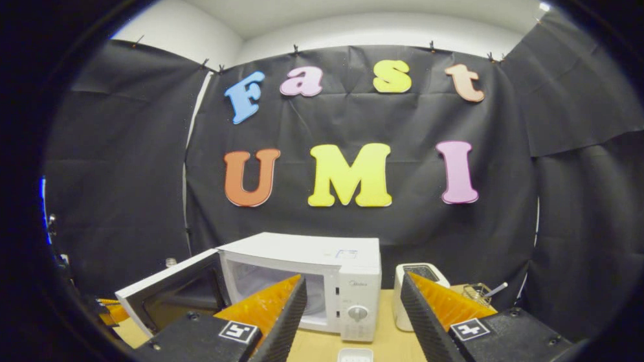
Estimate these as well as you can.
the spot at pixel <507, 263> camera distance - 58.7 centimetres.
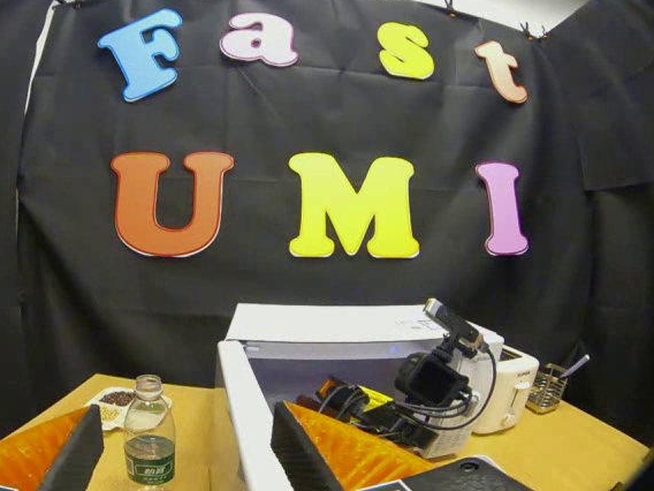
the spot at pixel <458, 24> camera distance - 101.0 centimetres.
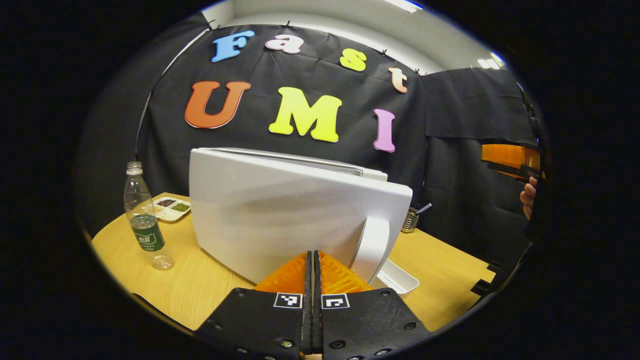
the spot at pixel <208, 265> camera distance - 20.9 centimetres.
